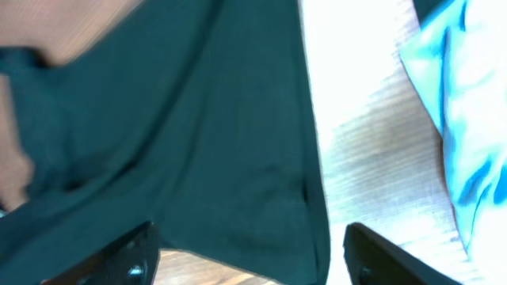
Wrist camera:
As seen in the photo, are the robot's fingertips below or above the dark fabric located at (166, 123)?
below
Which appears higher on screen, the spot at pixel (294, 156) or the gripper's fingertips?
the spot at pixel (294, 156)
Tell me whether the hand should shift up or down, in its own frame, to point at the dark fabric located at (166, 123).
down
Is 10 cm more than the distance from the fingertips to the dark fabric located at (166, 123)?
no
